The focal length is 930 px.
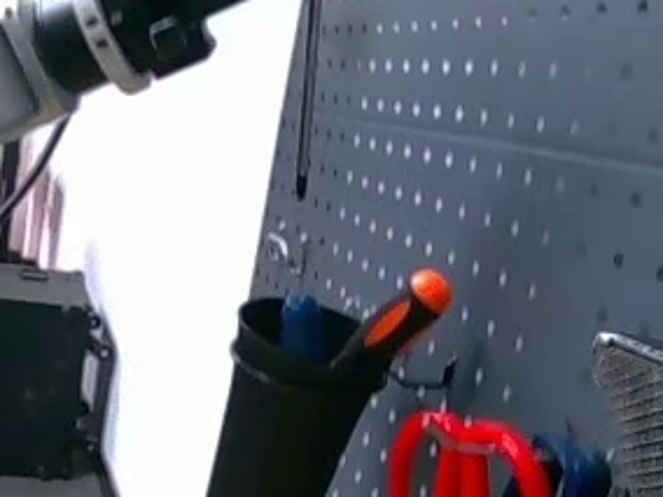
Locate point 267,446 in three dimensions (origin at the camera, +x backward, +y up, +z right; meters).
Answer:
(-0.453, -0.098, -0.032)

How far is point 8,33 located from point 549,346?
11.04 inches

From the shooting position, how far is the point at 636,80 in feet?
1.247

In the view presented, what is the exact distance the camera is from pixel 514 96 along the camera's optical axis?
0.448 meters

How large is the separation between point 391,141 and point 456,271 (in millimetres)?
112

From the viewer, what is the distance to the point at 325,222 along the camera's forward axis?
636mm

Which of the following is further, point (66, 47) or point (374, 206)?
point (374, 206)

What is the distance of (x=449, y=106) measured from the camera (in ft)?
1.642

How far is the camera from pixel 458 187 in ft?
1.592

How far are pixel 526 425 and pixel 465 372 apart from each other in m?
0.054

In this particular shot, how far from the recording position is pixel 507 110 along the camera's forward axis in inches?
17.83

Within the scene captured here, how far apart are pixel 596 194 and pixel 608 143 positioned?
2.1 centimetres

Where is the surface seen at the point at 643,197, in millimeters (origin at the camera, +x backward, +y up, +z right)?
(-369, 19, 116)

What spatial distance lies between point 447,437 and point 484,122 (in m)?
0.179

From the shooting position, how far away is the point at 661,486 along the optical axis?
0.318 feet

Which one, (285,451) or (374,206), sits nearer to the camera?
(285,451)

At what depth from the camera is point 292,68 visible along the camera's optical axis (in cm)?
71.1

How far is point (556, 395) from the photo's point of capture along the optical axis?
1.323 feet

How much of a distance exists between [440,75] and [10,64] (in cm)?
22.6

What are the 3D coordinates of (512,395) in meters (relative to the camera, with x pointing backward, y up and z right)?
(-0.429, -0.067, 0.080)
